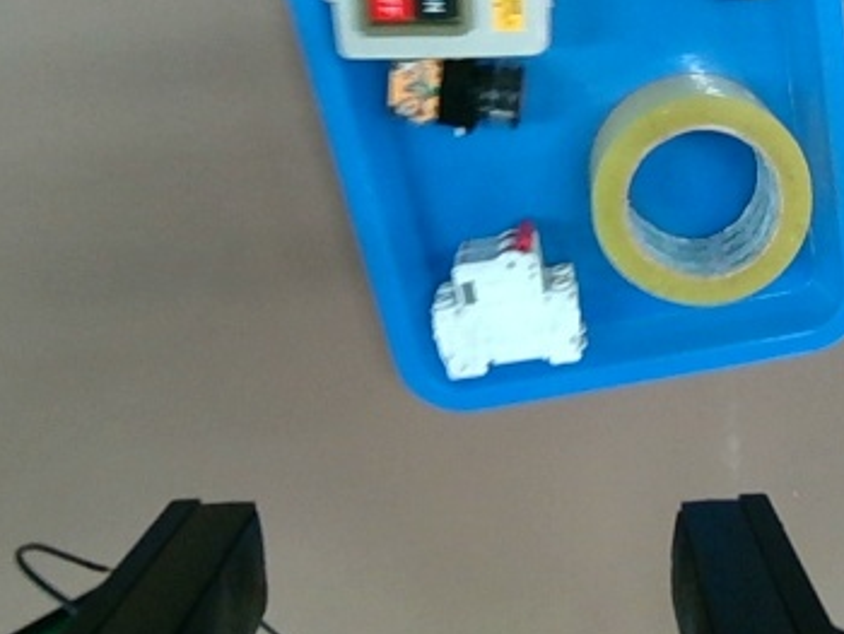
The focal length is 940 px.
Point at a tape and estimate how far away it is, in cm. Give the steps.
Location: (722, 268)
Endpoints: (592, 190), (811, 190)
Size in pixels = 811 − 592 = 219 px
Real size ≈ 11.1 cm
Distance = focal length × real size / size in pixels = 940 × 11.1 / 219 = 47.6 cm
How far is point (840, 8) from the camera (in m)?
0.456
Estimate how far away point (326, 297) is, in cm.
54.8
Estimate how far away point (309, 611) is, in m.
0.628
